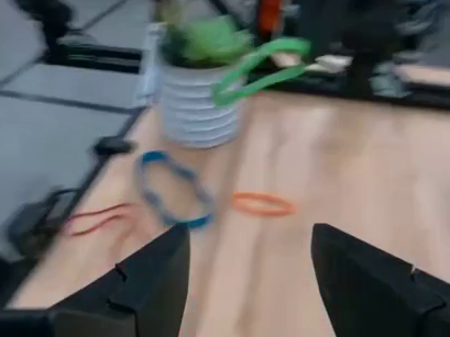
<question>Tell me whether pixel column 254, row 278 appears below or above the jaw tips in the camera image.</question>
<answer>Pixel column 254, row 278 appears below the jaw tips in the camera image.</answer>
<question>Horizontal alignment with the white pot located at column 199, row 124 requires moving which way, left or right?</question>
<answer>Left, that's it.</answer>
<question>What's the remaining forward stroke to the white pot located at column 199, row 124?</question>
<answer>39.9 centimetres from the fingertips.</answer>
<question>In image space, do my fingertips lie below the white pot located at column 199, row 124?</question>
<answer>Yes.</answer>
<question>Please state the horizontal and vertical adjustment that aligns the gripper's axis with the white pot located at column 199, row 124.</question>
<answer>Go 3.3 centimetres left and 5.1 centimetres down.</answer>
